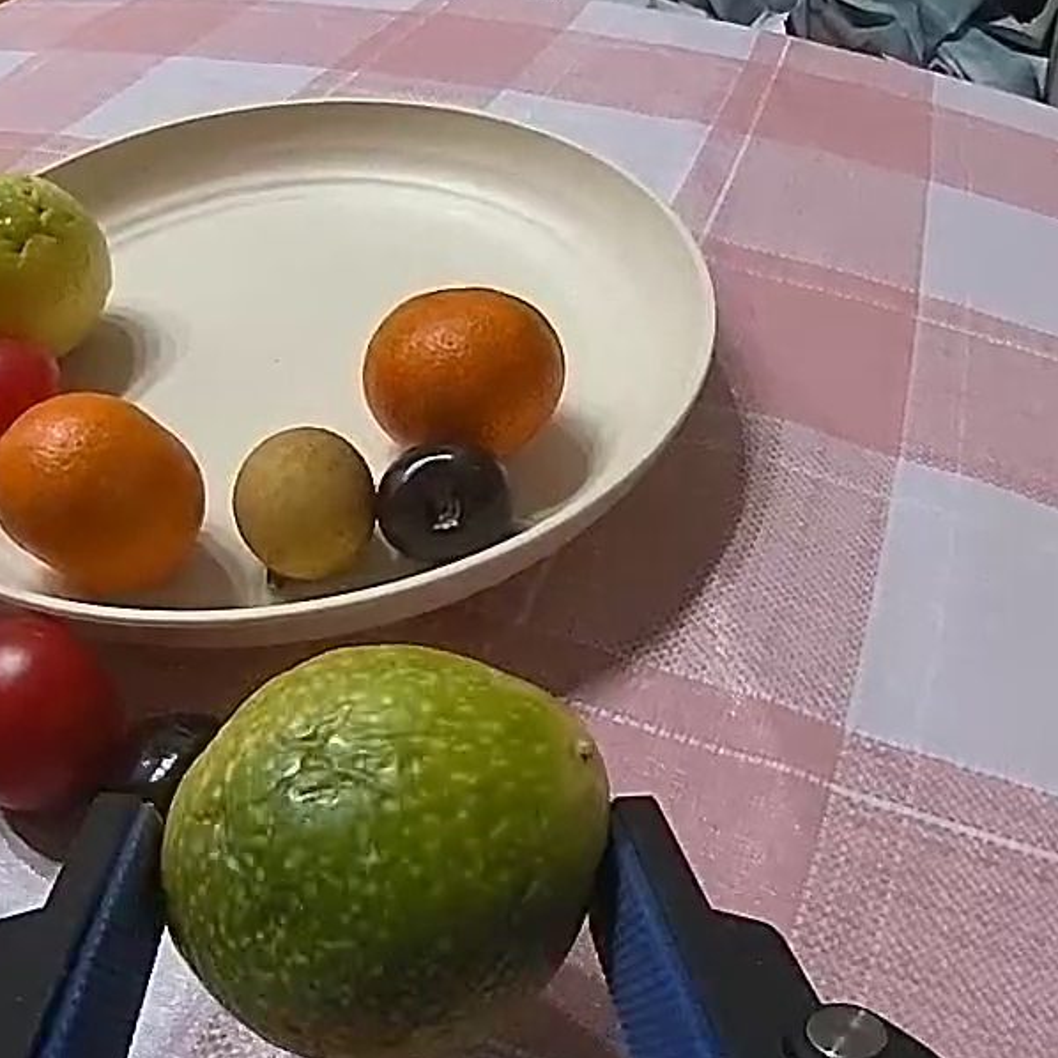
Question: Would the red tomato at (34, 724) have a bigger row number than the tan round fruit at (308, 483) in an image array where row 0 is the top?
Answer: Yes

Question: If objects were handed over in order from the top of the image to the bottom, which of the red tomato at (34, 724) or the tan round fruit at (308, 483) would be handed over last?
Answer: The red tomato

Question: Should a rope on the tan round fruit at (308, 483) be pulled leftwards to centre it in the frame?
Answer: No

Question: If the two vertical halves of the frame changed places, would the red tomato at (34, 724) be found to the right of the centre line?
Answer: Yes

